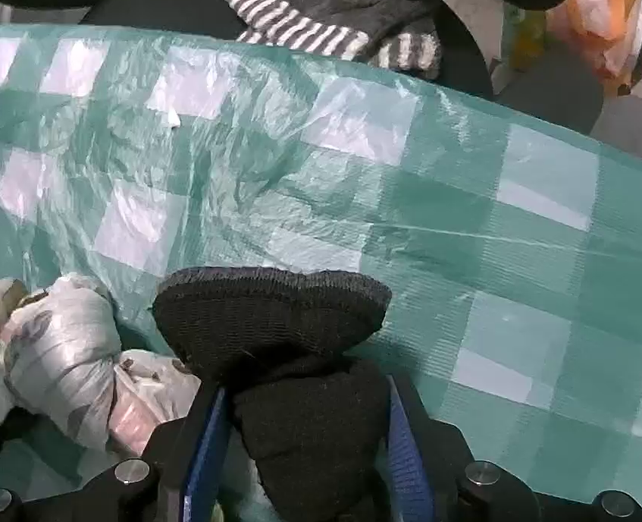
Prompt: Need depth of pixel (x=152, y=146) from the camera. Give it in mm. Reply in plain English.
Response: Pixel (x=152, y=146) is at a depth of 172mm.

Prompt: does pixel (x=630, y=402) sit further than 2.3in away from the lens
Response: Yes

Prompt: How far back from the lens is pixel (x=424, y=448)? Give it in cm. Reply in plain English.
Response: The depth of pixel (x=424, y=448) is 8.6cm.

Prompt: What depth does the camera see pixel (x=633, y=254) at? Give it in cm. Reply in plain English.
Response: Along the camera's viewing axis, pixel (x=633, y=254) is 13.9cm out.

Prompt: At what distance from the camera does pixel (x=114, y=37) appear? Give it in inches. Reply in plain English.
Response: Pixel (x=114, y=37) sits 7.4in from the camera.

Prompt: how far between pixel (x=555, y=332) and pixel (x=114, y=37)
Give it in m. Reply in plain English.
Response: The segment joining pixel (x=555, y=332) and pixel (x=114, y=37) has a length of 0.221m.

